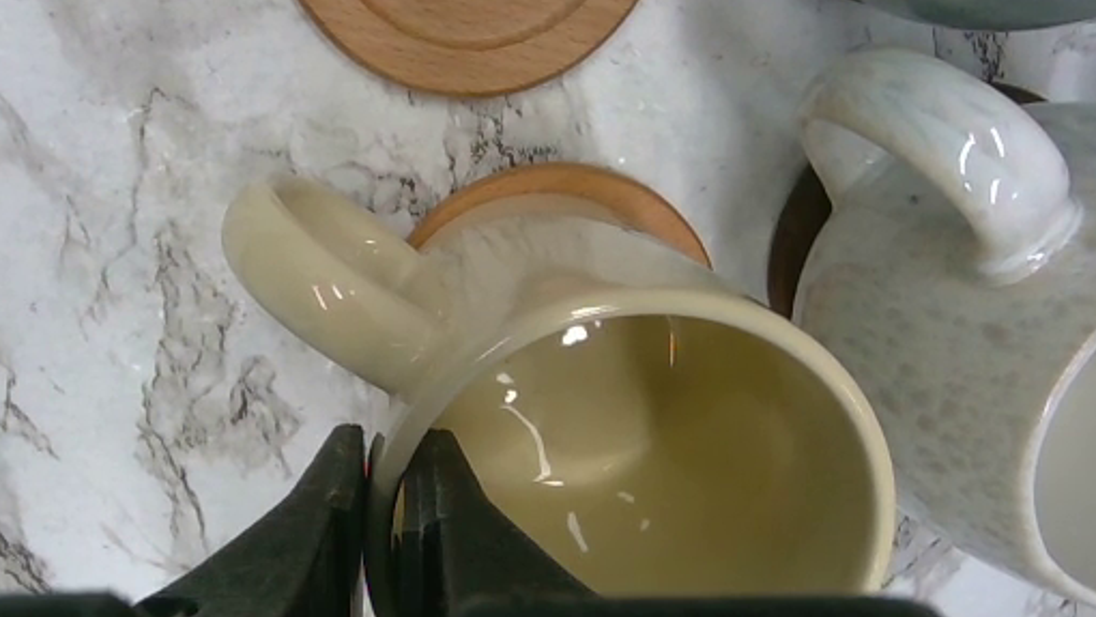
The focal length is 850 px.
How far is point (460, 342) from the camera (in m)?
0.13
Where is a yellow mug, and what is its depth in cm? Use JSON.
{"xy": [665, 452], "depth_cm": 17.9}
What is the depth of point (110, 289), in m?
0.21
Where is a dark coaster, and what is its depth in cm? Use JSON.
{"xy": [787, 259], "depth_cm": 22.0}
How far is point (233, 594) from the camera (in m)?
0.08
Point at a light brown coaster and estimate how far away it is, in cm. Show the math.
Location: (568, 188)
Edge pixels: (441, 202), (684, 217)
Apparent size = sqrt((684 - 441)^2 + (217 - 202)^2) = 243 px
True size: about 6.1 cm
Distance from the camera = focal length * true size / apparent size = 850 * 6.1 / 243 = 21.3 cm
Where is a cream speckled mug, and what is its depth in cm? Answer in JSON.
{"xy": [1030, 398], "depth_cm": 13.8}
